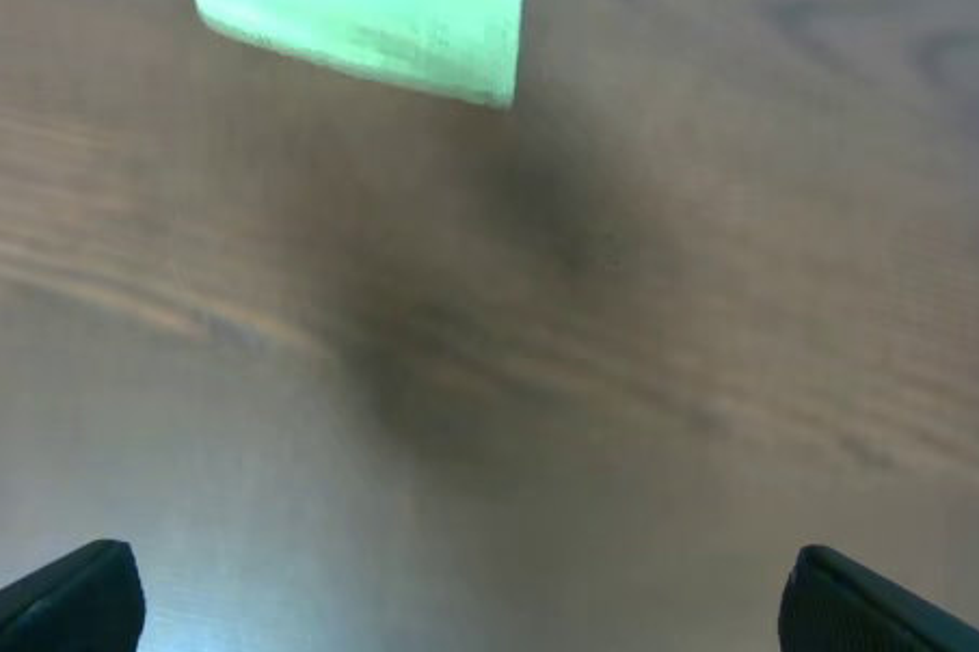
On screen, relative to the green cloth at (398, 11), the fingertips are lower.
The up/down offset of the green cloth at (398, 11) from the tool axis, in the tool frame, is 6 cm up.
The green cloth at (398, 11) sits 31 cm from the gripper's fingertips.
